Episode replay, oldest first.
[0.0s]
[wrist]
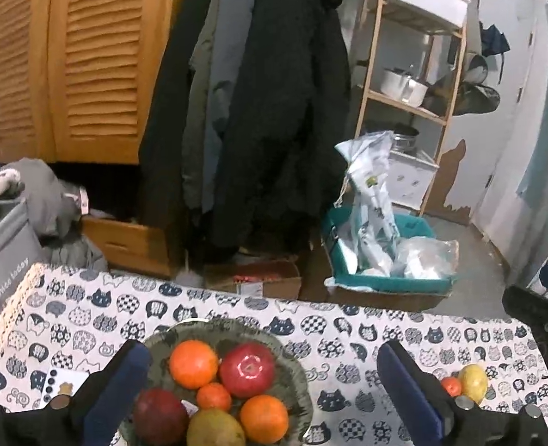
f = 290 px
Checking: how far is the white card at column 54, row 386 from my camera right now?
25.8 cm

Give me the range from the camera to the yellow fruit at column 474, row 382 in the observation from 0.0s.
32.4 cm

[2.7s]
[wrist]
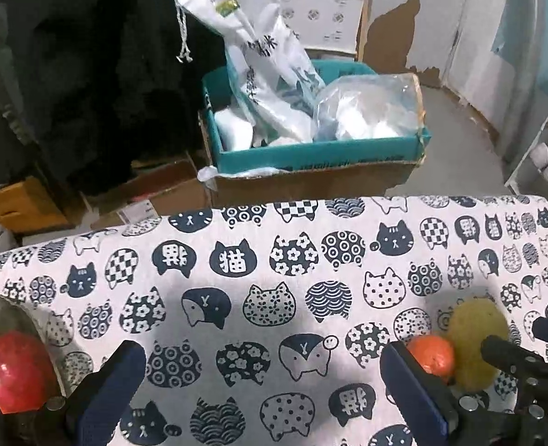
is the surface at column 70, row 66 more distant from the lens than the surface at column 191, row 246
yes

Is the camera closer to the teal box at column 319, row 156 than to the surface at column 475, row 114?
yes

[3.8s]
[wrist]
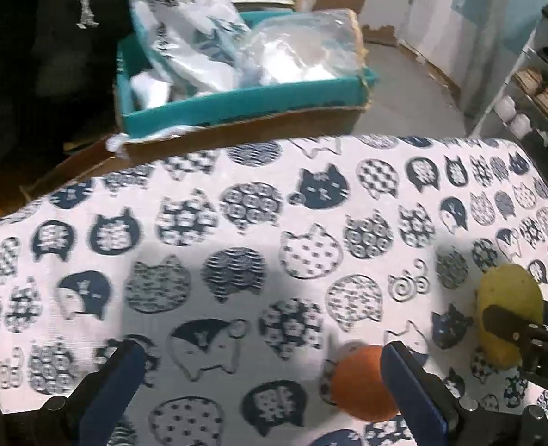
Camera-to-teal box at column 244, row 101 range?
31.5 cm

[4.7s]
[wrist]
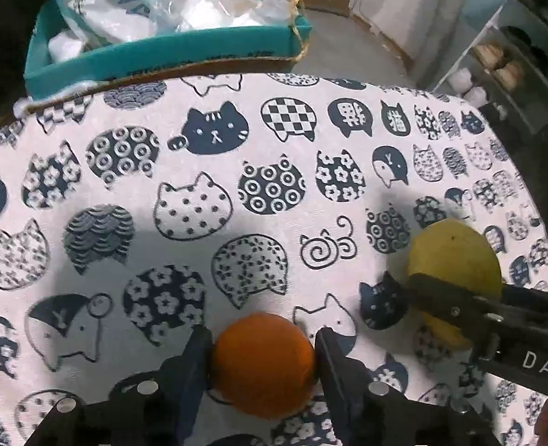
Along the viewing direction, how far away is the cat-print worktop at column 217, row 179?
15.5 cm

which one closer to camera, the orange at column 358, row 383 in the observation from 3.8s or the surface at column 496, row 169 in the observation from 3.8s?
the orange at column 358, row 383 in the observation from 3.8s

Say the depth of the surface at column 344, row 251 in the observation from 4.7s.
16.8 cm

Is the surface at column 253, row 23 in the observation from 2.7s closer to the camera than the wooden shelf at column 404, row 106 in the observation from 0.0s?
yes

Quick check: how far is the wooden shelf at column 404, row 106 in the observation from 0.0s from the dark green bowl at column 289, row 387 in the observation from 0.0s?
78.7 cm

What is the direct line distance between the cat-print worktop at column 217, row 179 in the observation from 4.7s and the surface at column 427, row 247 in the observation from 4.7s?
12.5 cm

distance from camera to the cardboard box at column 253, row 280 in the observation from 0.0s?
83.1 cm

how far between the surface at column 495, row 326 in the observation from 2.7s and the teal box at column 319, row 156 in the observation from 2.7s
30.0 cm

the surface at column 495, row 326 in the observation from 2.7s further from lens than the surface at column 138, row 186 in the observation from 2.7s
no

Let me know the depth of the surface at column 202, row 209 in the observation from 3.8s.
18.6 cm

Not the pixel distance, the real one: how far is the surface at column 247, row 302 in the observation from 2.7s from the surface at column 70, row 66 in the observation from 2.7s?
41.3 cm

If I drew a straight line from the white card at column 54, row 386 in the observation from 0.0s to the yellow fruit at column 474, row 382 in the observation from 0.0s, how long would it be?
64.9 cm

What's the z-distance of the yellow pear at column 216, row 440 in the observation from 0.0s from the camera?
22.6 cm

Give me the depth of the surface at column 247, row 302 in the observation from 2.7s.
21.5 cm

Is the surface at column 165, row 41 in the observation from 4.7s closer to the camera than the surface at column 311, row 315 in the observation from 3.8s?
no

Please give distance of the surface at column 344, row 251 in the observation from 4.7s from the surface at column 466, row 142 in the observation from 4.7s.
22.5 cm

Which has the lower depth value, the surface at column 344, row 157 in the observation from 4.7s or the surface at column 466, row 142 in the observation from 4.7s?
the surface at column 344, row 157 in the observation from 4.7s

